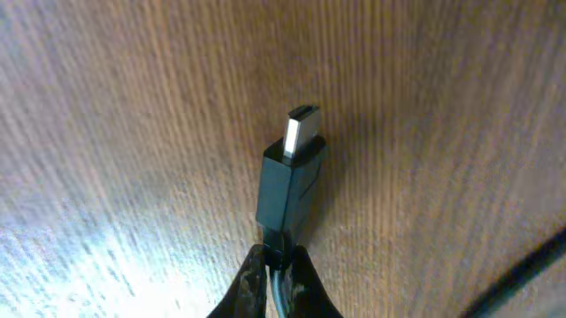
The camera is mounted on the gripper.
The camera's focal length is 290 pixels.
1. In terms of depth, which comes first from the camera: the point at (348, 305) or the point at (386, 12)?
the point at (386, 12)
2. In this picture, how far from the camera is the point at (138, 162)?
3.3 inches
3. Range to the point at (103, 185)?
3.4 inches
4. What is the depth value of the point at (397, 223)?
4.1 inches
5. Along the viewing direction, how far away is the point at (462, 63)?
3.4 inches
